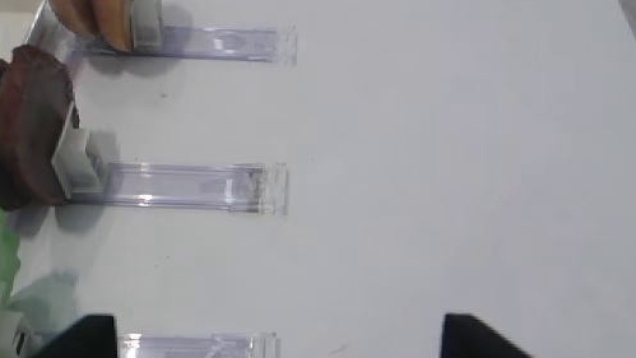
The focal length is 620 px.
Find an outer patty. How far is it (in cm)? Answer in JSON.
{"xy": [35, 98], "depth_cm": 34.5}
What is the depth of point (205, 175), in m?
0.418
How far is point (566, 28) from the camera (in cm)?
51.5
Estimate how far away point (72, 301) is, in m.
0.360
